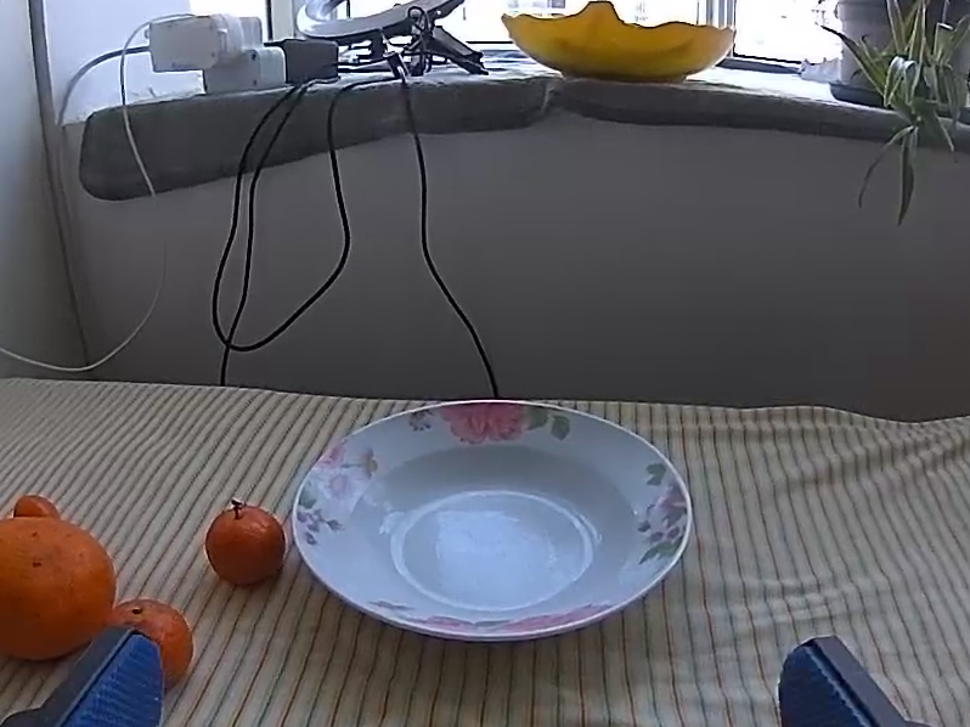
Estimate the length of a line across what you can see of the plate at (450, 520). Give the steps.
True size ≈ 17.6 cm
Edge pixels: (292, 520), (691, 520)
Size in pixels = 691 − 292 = 399 px
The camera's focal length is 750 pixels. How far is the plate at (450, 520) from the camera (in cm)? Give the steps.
Distance from the camera = focal length × true size / size in pixels = 750 × 17.6 / 399 = 33.1 cm
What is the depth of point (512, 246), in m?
0.580
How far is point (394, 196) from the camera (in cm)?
57.0
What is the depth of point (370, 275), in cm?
60.4
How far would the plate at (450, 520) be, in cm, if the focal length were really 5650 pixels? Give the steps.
Distance from the camera = focal length × true size / size in pixels = 5650 × 17.6 / 399 = 249.2 cm
